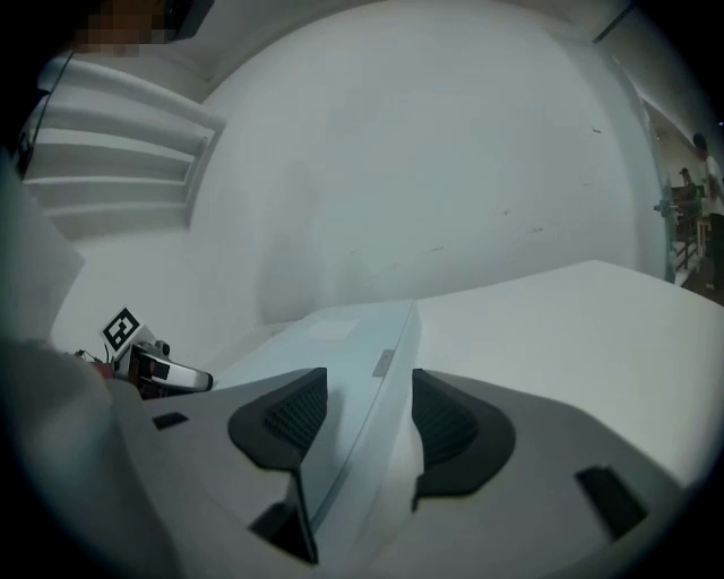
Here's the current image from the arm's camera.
Which has more distance from the camera: the point at x=269, y=216 or the point at x=497, y=337? Format: JSON
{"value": "point at x=269, y=216"}
the camera and the point at x=449, y=172 less than 970 mm apart? Format: JSON
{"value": true}
Is the point at x=306, y=191 at a shallower depth than the point at x=377, y=149? Format: JSON
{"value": false}
Determine whether the point at x=248, y=308 is located at a distance greater than 2000 mm from the camera. Format: JSON
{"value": false}
please estimate depth for the point at x=520, y=275
(in mm) Format: JSON
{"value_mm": 491}
